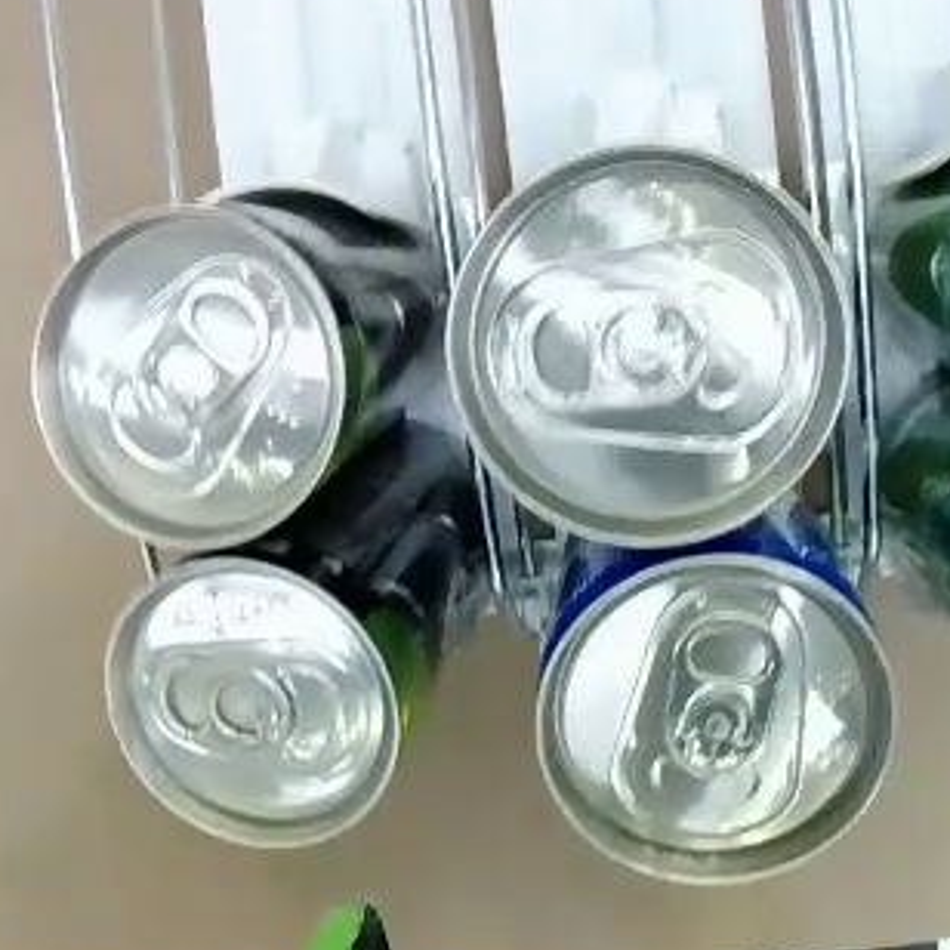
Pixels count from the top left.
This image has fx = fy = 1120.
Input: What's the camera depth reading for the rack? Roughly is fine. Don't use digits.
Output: Twenty-five centimetres.
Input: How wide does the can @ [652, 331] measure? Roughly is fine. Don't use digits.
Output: Five centimetres.
